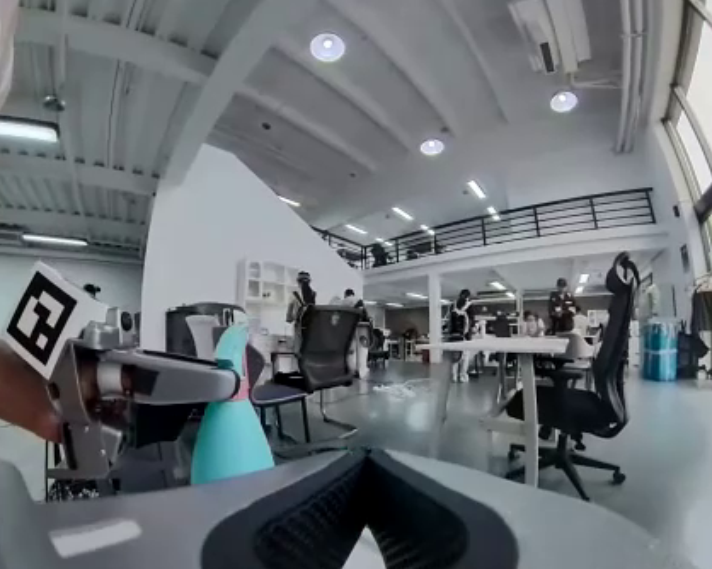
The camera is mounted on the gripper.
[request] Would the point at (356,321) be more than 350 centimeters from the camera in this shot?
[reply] no
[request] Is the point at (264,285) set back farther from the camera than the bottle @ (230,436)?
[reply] yes
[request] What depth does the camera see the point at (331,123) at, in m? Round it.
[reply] 5.99 meters
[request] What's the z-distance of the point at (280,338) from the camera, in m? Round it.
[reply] 3.78 meters
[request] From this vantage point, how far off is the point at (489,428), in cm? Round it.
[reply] 84 centimeters
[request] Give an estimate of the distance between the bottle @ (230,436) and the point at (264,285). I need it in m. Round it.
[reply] 3.88 meters
